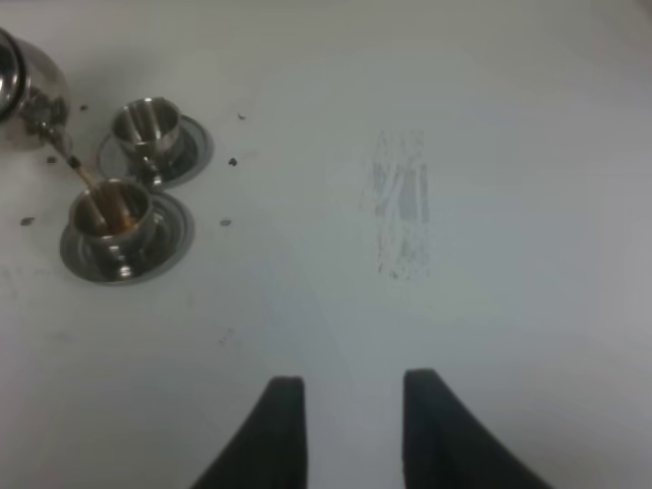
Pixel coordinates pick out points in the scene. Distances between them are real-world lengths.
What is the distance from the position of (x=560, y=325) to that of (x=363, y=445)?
15.7 centimetres

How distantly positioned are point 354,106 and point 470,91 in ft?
0.36

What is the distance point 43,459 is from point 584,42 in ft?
1.96

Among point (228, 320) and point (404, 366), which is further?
point (228, 320)

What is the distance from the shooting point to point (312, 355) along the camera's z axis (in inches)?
16.04

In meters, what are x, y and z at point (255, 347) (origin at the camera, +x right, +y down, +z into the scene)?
(-0.046, 0.067, 0.413)

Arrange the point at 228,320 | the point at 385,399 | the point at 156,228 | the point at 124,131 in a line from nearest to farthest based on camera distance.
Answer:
the point at 385,399 → the point at 228,320 → the point at 156,228 → the point at 124,131

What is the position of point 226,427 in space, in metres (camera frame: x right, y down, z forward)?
(-0.060, 0.110, 0.378)

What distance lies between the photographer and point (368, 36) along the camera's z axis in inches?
25.43

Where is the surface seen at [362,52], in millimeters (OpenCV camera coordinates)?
(39, -200, 627)

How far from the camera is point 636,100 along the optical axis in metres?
0.56

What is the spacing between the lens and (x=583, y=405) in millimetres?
377

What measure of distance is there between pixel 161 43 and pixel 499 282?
43.8 centimetres

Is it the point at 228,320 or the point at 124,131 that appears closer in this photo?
the point at 228,320

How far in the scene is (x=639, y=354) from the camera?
397mm

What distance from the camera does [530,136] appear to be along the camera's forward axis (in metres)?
0.54

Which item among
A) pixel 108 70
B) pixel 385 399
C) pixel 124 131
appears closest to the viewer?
pixel 385 399

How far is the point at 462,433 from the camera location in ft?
0.30

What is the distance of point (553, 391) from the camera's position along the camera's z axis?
0.38 m

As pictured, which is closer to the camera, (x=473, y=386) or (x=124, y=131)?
(x=473, y=386)

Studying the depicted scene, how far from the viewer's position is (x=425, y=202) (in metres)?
0.49

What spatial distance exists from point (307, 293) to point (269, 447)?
0.35 m

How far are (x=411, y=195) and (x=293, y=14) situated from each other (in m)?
0.30
